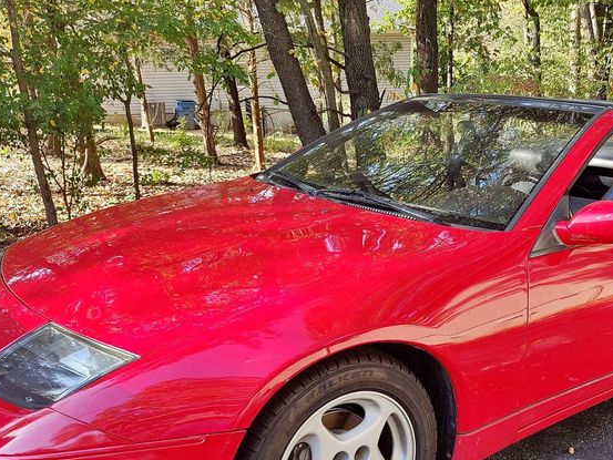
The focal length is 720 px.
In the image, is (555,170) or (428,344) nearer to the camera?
(428,344)

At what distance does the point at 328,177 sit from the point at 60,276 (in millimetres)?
1252

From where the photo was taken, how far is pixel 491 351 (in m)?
2.37

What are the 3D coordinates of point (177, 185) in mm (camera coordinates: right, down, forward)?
(-1773, -604, 10328)

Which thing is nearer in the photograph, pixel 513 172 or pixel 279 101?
pixel 513 172

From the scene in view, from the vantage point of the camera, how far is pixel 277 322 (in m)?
2.02

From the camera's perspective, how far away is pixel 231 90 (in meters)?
14.5

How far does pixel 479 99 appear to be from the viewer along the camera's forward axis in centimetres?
338

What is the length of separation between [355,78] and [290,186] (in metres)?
3.56

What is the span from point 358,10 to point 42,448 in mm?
5438

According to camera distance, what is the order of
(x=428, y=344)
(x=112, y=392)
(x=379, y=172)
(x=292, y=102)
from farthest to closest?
(x=292, y=102), (x=379, y=172), (x=428, y=344), (x=112, y=392)

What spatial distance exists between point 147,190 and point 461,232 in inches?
313

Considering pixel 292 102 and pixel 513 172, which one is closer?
pixel 513 172

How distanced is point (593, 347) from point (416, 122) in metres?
1.34

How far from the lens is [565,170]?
8.64ft

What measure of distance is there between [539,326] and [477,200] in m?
0.53

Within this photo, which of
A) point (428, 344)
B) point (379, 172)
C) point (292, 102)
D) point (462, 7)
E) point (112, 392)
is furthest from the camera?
point (462, 7)

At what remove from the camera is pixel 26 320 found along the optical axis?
87.7 inches

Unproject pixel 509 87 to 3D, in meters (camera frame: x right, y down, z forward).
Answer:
(2.32, -1.63, 8.10)

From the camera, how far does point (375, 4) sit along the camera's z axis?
14800 millimetres

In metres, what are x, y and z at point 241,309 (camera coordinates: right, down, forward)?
(-0.18, 0.23, 2.06)

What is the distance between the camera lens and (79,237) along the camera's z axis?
286 cm

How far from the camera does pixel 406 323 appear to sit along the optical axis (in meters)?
2.18
